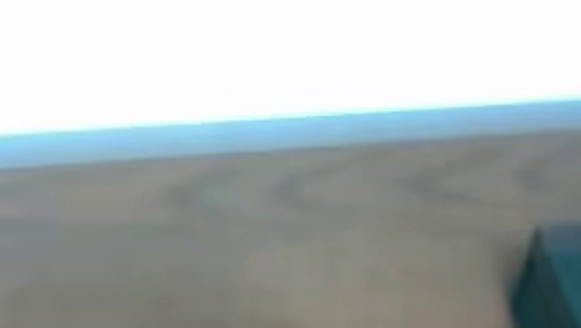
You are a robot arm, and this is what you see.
Which is further into the scene, pixel <359, 154> or pixel <280, 241>? -> pixel <359, 154>
What's the distance to pixel <514, 182> from the camera position? Give it in millimetres. Leave out the unit. -> 632
Which of pixel <534, 267> and pixel <243, 232> is at the greater distance from the camera? -> pixel <243, 232>
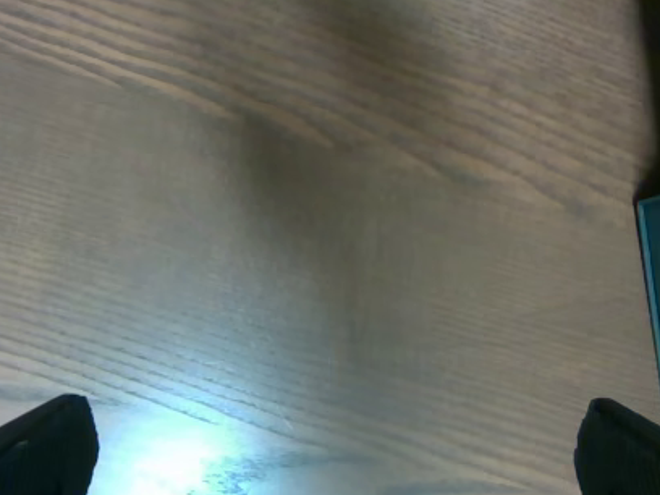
What's the distance to pixel <366, 325> from the camera position? Give it in millimetres. Leave out the unit. -> 329
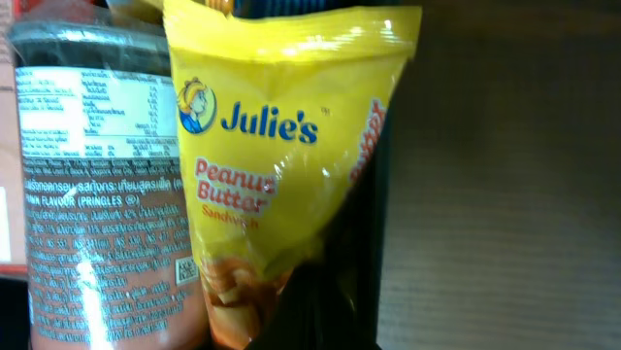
What's the distance to pixel <470, 55> from the camera position? Give it in millimetres. Leave out the unit. -> 145
